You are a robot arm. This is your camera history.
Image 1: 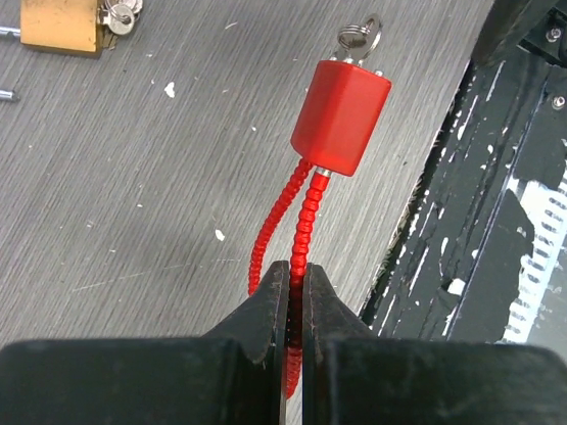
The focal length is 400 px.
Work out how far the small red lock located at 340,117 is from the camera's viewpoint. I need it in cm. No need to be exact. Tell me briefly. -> About 11 cm.
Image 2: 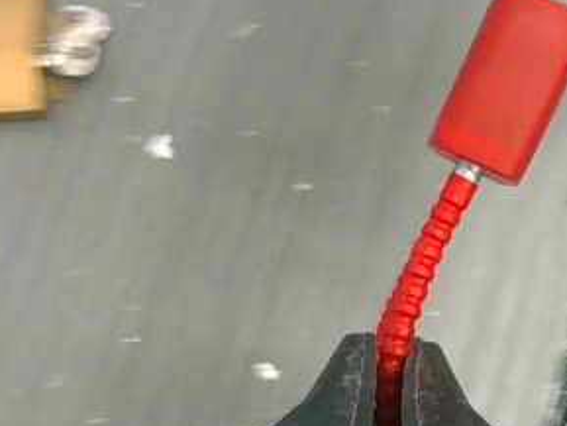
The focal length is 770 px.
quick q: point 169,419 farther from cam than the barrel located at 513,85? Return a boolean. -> True
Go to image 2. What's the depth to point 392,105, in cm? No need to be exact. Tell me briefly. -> It's 34 cm away.
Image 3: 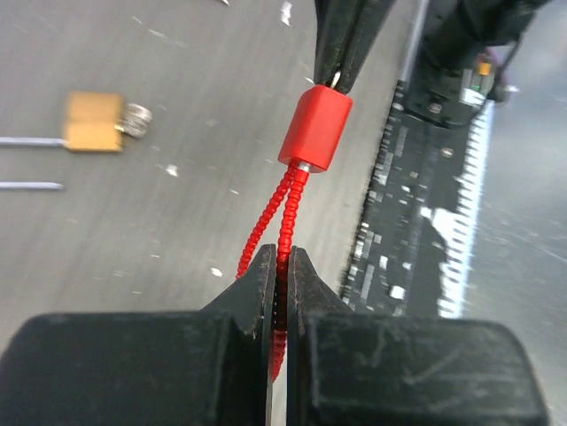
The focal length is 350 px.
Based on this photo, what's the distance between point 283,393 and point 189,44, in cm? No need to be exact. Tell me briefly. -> They're about 35 cm apart.
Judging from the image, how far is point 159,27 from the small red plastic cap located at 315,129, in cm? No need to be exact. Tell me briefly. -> ~31 cm
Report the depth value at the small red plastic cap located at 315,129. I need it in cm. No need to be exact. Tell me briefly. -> I'd estimate 13 cm.
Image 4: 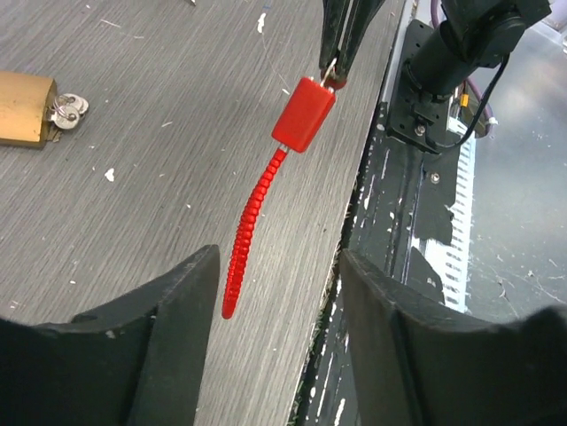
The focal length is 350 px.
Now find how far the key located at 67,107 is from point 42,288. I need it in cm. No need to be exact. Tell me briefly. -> Close to 14 cm.
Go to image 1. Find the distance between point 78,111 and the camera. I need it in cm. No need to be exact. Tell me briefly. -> Roughly 27 cm.
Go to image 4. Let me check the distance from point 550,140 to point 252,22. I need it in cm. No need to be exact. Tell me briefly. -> Just about 42 cm.
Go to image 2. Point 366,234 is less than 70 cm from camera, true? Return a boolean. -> True
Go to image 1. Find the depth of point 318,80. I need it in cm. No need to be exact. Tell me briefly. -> I'd say 12 cm.
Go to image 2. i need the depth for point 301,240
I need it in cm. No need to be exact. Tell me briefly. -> Maybe 33 cm.
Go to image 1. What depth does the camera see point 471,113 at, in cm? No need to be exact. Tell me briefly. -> Close to 32 cm.
